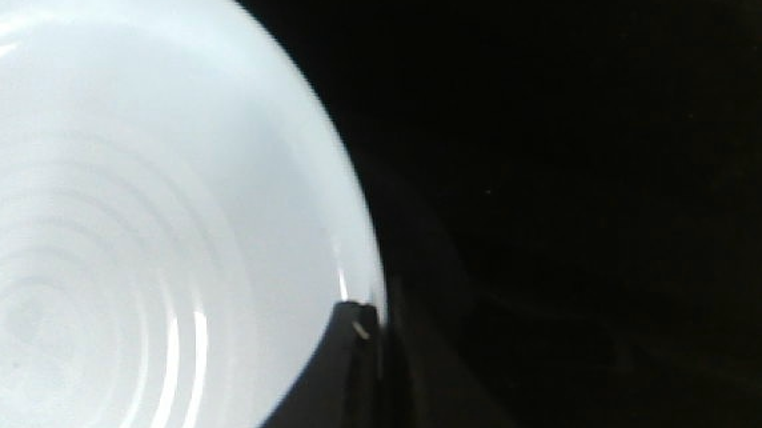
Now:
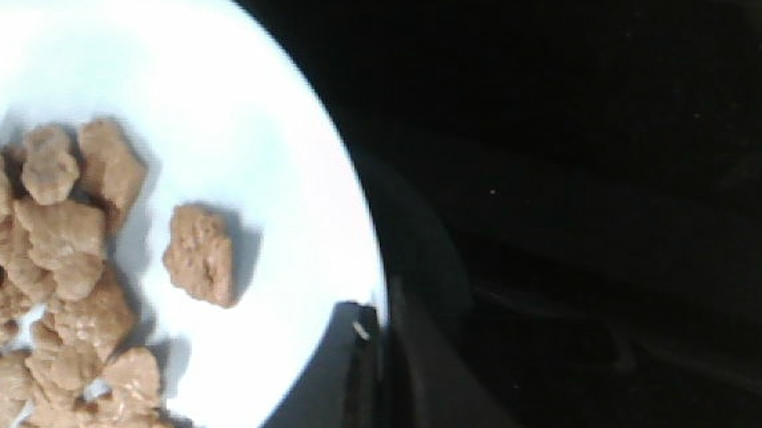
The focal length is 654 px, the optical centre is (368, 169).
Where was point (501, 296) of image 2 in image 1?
[498, 296]
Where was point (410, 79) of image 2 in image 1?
[408, 80]
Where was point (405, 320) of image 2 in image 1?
on the gripper
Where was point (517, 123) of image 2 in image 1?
[514, 124]
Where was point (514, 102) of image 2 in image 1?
[511, 102]
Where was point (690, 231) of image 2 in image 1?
[685, 231]
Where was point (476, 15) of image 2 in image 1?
[473, 16]
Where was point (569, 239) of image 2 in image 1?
[565, 239]
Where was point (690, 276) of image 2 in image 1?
[685, 276]
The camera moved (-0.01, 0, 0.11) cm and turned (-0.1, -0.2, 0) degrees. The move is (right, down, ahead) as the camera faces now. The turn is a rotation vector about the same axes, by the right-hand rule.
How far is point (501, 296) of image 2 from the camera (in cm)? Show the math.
In image 1: (498, 296)
Lens distortion: small
Corrected for the turn = (498, 296) rotated by (0.1, 0.2, 0) degrees = (500, 295)
Disparity in x = 500 - 501 = -1 px, too small to triangulate
Depth ≈ 17.1 cm
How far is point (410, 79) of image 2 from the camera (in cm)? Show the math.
In image 1: (408, 80)
Lens distortion: small
Corrected for the turn = (408, 80) rotated by (0.1, 0.2, 0) degrees = (410, 79)
Disparity in x = 410 - 410 = 0 px, too small to triangulate
Depth ≈ 19.2 cm
